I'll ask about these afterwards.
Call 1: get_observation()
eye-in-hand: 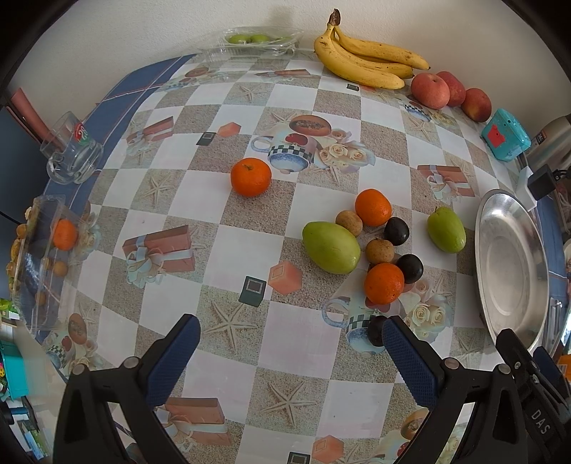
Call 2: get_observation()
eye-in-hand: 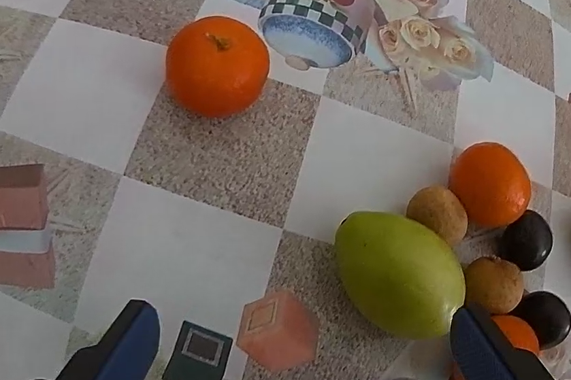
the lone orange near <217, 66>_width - 38 mm.
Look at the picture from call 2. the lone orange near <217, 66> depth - 138 mm.
